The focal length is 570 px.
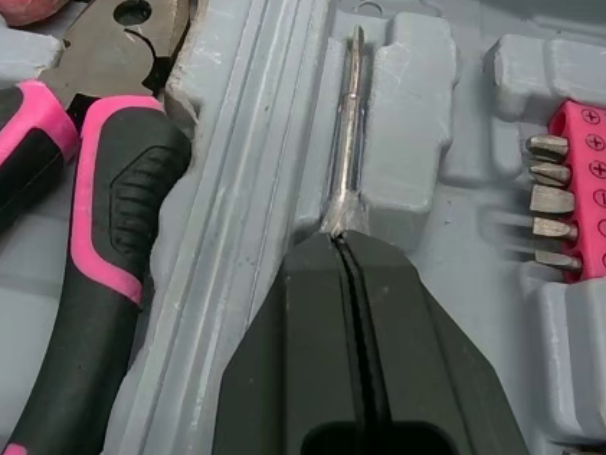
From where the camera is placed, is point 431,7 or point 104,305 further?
point 431,7

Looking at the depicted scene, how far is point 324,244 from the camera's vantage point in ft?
0.315

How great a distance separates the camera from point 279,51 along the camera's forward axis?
134 mm

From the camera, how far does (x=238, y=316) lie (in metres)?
0.101

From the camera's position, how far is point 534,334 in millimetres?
111

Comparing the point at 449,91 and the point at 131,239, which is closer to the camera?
the point at 131,239

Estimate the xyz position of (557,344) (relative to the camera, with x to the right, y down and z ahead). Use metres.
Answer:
(0.048, 0.022, 0.107)

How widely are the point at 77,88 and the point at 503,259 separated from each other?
0.101 m

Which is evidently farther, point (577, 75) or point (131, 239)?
point (577, 75)

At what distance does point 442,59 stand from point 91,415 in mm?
111

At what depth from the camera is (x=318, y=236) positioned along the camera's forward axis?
100 mm

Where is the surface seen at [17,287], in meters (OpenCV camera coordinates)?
(-0.055, 0.012, 0.108)

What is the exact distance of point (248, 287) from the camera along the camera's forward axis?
0.104 meters

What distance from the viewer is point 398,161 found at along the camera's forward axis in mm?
122

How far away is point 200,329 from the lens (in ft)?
0.329

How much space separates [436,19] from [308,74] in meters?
0.043

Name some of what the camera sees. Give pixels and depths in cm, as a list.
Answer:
- pink bit strip (598, 189): 12.2 cm
- thin metal shaft (346, 130): 12.8 cm
